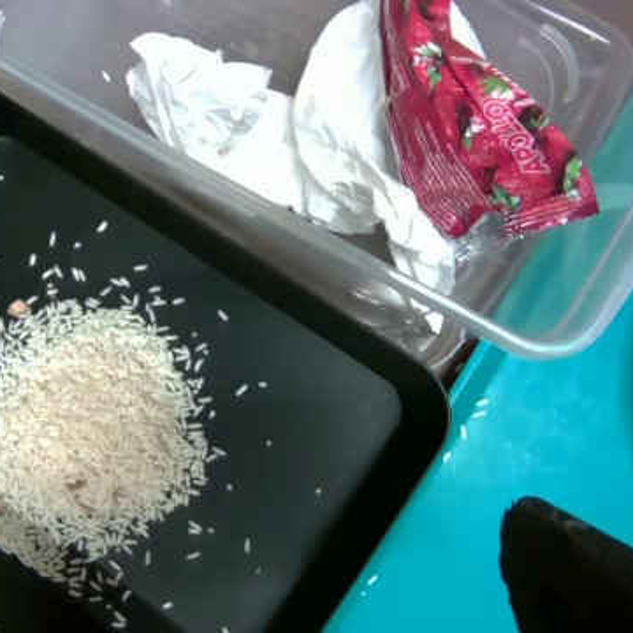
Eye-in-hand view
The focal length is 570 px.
How far is the black tray at (326,357) displaced sideways from the gripper fingers (inches)?
Answer: 1.7 in right
Before approaching the red wrapper at (489,160), how far must I move horizontally and vertically to be lined up (inches)?
Answer: 3.7 in right and 1.2 in up
So how far away from us is the red wrapper at (489,160) in this picture (inches)?
Answer: 8.3 in
Would the gripper still be short of the black tray at (326,357) after advancing 10 in in the direction it points? Reply YES or NO.
Answer: NO
